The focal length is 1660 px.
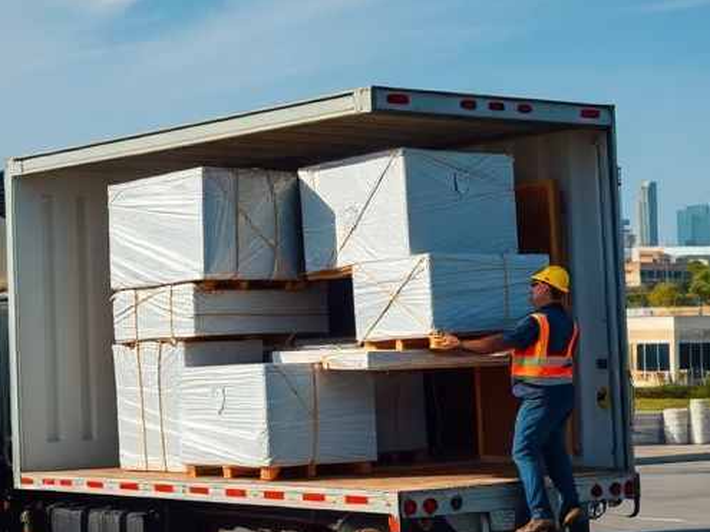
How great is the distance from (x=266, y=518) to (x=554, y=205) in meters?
3.09

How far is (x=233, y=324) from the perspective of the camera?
12.6 metres

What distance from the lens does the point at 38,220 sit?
14.0m

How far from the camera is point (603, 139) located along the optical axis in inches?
470

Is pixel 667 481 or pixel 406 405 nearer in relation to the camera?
pixel 406 405

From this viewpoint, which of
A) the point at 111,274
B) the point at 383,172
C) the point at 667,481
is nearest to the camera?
the point at 383,172

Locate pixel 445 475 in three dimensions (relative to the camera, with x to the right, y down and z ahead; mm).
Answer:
(632, 1464, 11598)

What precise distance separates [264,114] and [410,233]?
133 cm

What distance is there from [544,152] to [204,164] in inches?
118

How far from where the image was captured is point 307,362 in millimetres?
11766

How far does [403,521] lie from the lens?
34.2ft

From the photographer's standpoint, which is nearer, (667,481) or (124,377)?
(124,377)

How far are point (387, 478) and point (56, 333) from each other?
383 centimetres

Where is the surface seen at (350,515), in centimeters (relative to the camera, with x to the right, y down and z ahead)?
(-3, 167, 1112)

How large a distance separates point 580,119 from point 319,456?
2.99 meters

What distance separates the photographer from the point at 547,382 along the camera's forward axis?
35.8ft

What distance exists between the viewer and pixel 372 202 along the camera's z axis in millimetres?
11680

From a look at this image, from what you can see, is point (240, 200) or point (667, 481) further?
point (667, 481)

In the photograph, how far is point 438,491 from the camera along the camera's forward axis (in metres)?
10.5

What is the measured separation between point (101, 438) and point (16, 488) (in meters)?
0.83

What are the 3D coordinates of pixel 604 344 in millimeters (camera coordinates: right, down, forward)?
(1795, 567, 11934)

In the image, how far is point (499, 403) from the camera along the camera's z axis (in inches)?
493

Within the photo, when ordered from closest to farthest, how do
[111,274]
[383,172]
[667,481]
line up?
1. [383,172]
2. [111,274]
3. [667,481]
